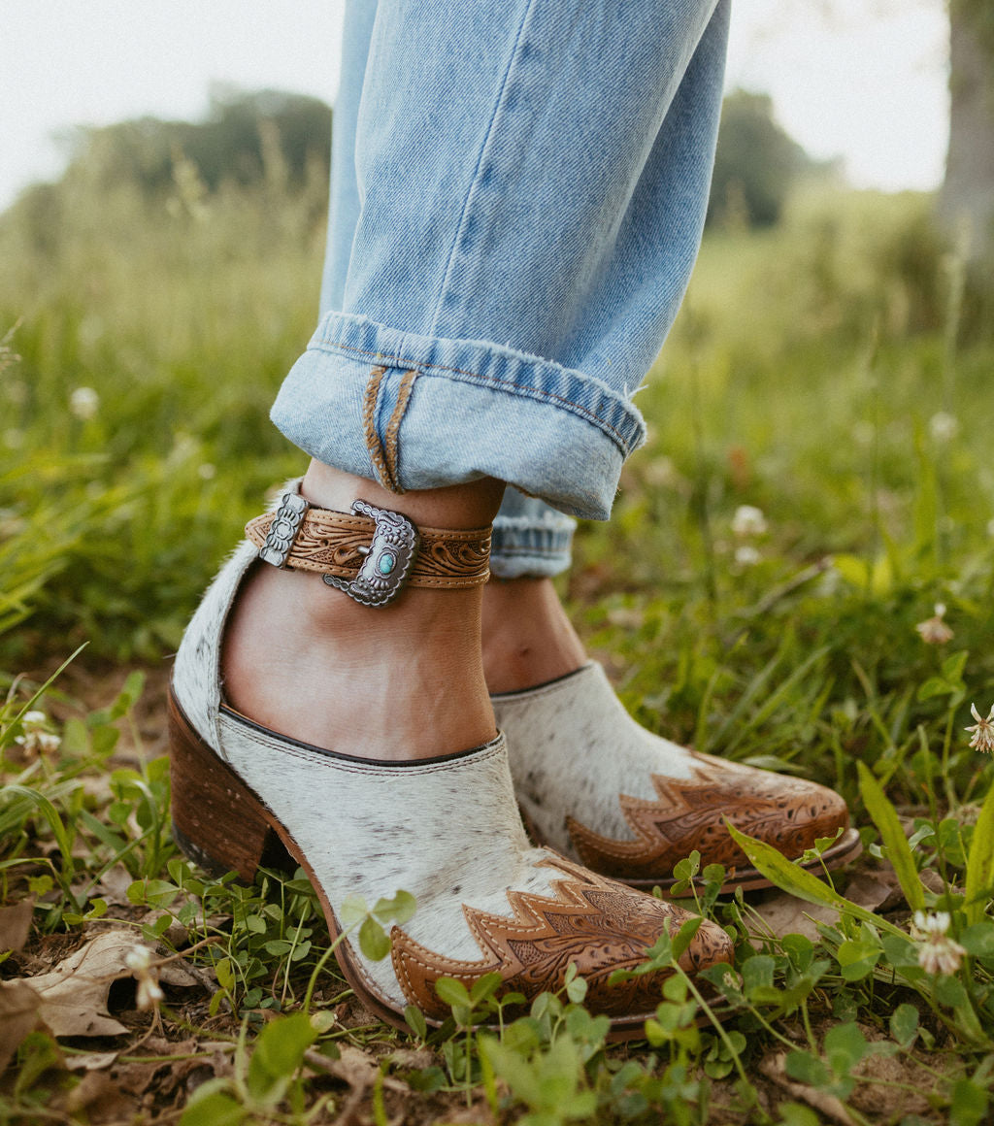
width of the cowhide mule boot @ x=401, y=807 = 4.2 in.
the cowhide mule boot @ x=401, y=807 maximum length = 10.4 in.
the cowhide mule boot @ x=401, y=807 distance from the rolled denim cuff @ x=456, y=416 = 6.9 in.
